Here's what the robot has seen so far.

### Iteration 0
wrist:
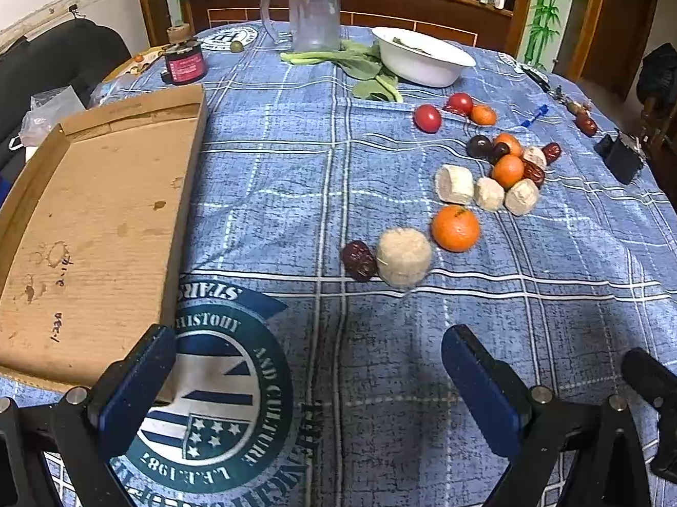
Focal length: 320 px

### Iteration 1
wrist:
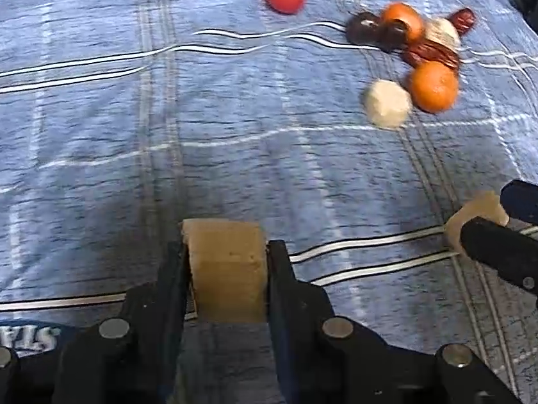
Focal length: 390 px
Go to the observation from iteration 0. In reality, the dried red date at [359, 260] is 2.1 cm wide.
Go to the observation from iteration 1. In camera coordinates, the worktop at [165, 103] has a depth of 21.1 cm.
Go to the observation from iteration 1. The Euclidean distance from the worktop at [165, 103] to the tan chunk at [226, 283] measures 12.9 cm.
